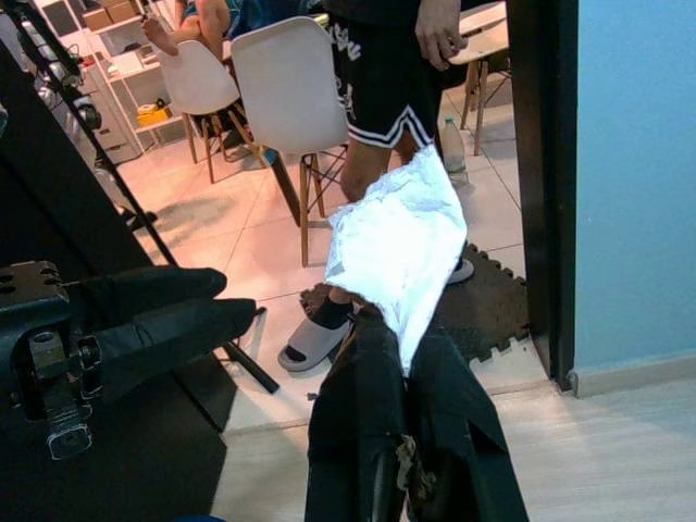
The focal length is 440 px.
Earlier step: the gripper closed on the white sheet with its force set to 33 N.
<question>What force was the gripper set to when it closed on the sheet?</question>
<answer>It was set to 33 N.</answer>
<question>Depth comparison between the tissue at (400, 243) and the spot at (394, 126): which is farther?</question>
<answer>the spot at (394, 126)</answer>
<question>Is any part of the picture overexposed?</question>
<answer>Yes, the white crumpled sheet in the middle is so bright that much of its detail is washed out.</answer>
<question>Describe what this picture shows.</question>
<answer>Black gripper fingers hold a crumpled white sheet in front of a doorway, beyond which a person in black shorts and grey slides stands near white chairs, with someone else's bare legs visible in the background.</answer>
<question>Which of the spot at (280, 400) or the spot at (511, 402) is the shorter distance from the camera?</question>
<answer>the spot at (511, 402)</answer>
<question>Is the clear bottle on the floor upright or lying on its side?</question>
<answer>The bottle is standing upright.</answer>
